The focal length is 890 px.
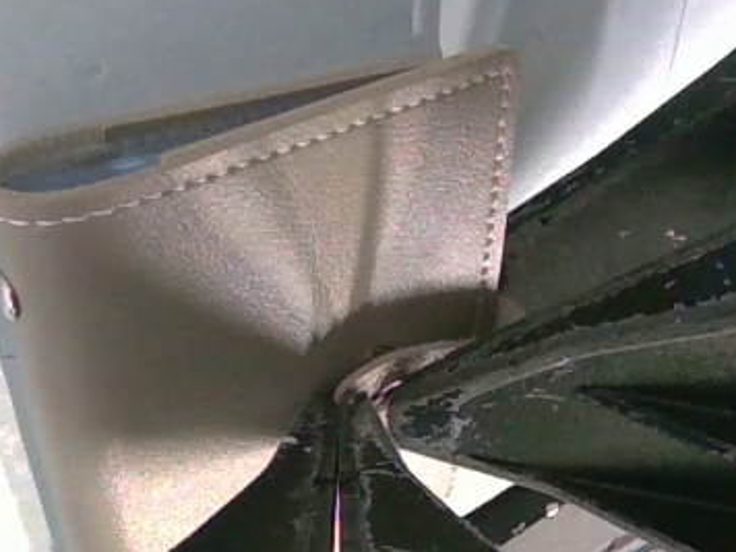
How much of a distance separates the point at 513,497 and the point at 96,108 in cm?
17.0

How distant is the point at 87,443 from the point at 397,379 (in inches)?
2.05

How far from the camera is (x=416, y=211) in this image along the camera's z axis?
13.4 centimetres

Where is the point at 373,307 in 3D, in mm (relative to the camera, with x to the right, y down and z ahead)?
(1, 5, 140)

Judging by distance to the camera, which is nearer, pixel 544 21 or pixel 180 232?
pixel 180 232

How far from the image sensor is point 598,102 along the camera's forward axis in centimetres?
17.0

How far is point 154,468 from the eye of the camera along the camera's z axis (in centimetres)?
13.0

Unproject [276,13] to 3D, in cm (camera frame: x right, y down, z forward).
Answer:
(-1.2, -3.5, 12.0)

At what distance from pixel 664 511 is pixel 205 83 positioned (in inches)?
3.65

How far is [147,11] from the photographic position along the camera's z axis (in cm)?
10.9

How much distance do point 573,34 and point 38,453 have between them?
0.367ft

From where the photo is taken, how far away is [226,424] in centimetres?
13.4

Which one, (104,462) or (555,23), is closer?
(104,462)

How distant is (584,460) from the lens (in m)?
0.137

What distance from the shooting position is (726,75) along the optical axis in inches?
5.29

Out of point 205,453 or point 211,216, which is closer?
point 211,216

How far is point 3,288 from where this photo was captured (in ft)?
0.355

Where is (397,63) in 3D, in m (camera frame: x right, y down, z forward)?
(0.004, -0.032, 0.135)

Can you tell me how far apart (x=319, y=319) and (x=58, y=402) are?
0.129 ft

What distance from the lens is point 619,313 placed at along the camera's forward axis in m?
0.116
